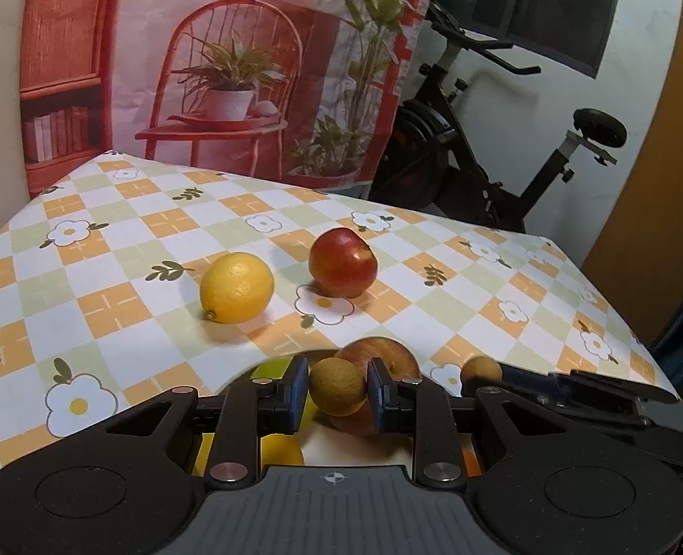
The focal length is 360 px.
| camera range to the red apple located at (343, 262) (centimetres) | 31.1 |
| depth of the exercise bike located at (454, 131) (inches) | 49.7 |
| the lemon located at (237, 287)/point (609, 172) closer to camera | lemon located at (237, 287) |
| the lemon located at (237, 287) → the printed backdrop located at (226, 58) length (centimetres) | 74.9 |
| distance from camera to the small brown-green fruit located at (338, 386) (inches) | 5.4 |
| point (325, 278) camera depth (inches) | 12.5 |
